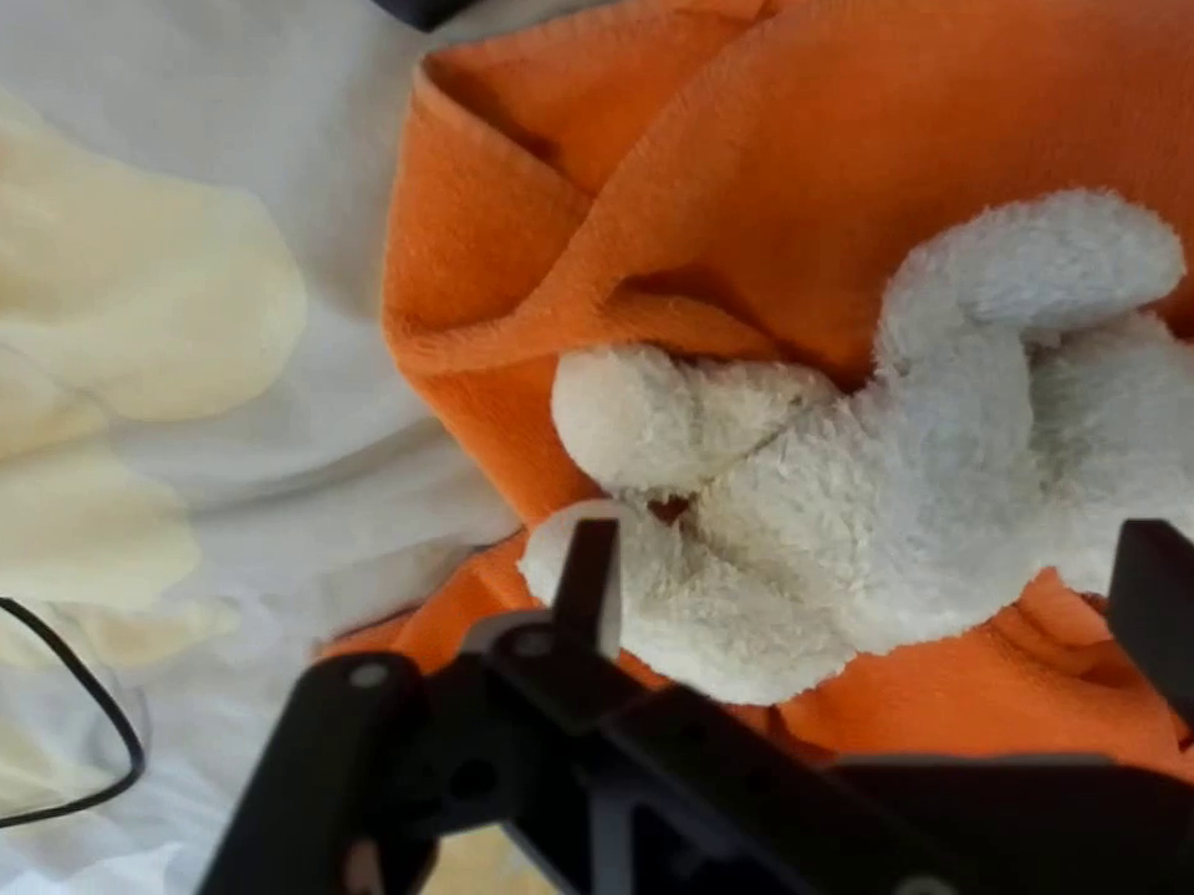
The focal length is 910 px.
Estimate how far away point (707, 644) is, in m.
0.242
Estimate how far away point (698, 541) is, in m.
0.260
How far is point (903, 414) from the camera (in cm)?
22.5
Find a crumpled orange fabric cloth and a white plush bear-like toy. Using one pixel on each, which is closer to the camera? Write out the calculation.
Crumpled orange fabric cloth: at (940, 113), depth ~ 24.1 cm
White plush bear-like toy: at (953, 471), depth ~ 21.4 cm
Comparison: 21.4 < 24.1
Closer to the camera: white plush bear-like toy
